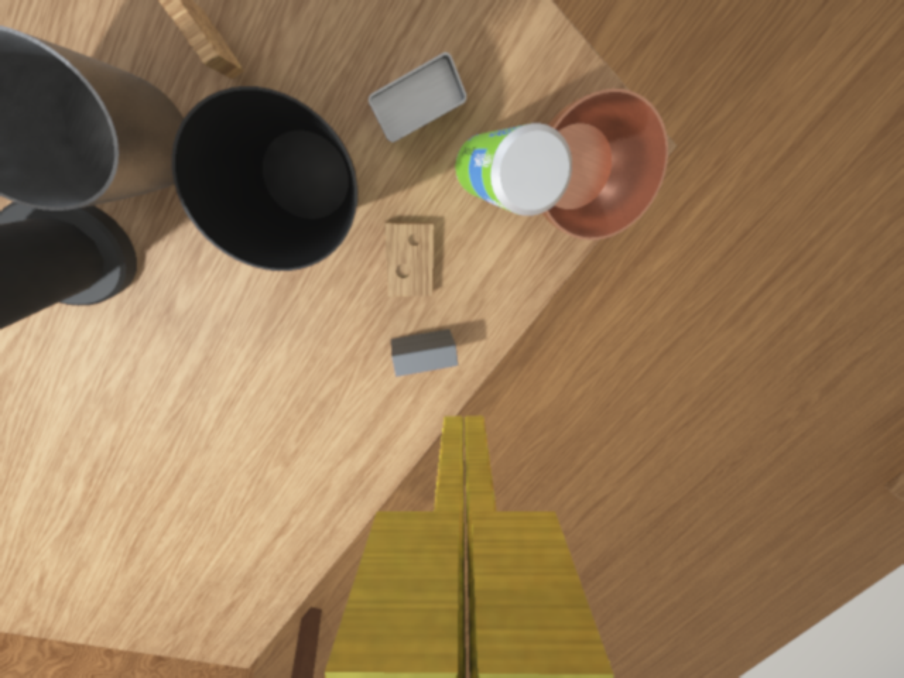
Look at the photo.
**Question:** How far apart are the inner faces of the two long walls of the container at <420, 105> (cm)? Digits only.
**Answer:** 3.4

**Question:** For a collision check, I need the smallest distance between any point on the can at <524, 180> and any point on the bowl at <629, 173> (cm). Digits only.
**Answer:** 0.5

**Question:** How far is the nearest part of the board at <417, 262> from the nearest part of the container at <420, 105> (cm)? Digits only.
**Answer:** 6.7

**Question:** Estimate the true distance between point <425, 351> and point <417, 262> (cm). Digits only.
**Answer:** 8.8

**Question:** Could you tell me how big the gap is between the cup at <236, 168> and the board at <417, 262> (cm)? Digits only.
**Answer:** 3.6

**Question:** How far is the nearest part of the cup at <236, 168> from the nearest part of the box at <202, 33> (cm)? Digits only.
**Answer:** 3.8

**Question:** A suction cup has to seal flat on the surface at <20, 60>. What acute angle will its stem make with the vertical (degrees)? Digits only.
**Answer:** 89

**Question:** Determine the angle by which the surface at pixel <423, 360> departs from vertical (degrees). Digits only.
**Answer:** 90

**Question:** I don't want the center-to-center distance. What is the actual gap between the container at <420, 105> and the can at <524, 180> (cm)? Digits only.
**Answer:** 2.7

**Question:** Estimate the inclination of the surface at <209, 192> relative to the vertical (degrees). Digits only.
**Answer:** 4

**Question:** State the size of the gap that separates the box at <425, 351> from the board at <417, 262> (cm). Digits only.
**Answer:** 4.6

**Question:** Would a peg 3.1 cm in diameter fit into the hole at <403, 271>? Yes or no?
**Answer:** No.

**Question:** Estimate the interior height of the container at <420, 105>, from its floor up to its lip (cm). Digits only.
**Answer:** 1.2

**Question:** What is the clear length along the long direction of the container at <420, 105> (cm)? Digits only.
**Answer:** 7.1

